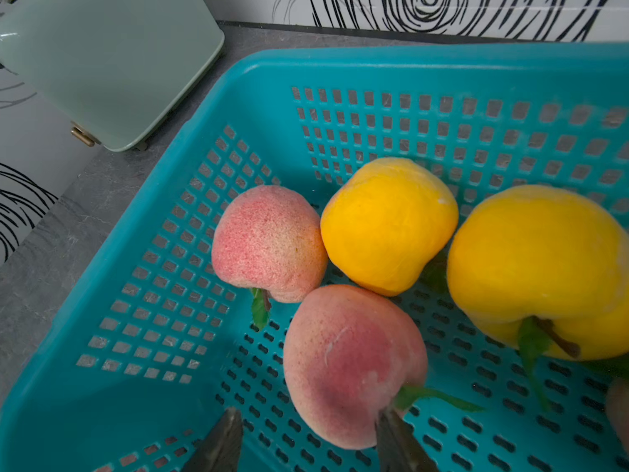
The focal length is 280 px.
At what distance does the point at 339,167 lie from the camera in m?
0.221

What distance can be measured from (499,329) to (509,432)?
5.5 centimetres

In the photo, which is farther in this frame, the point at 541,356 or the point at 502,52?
the point at 541,356

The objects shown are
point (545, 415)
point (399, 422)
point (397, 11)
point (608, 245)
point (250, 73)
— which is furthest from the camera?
point (397, 11)

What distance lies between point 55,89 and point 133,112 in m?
0.075

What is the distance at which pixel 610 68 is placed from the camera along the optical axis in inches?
4.23

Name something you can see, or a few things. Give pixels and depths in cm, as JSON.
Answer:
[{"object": "pink peach", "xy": [349, 361], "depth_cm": 12.4}]

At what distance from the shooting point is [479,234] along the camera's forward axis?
13.4cm

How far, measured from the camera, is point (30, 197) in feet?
1.490

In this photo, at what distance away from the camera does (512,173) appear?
154 mm

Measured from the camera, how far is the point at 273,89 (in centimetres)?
19.6

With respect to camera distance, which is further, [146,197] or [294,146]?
[294,146]

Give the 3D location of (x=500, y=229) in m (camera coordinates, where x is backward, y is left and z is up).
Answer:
(-0.127, -0.083, 0.003)

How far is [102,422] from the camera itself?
0.159m

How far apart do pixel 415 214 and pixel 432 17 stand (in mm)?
286

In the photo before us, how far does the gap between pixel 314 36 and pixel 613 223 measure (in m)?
0.367

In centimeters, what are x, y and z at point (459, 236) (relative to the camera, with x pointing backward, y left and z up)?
(-14.5, -7.5, 0.0)

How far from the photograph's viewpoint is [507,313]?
0.129 metres
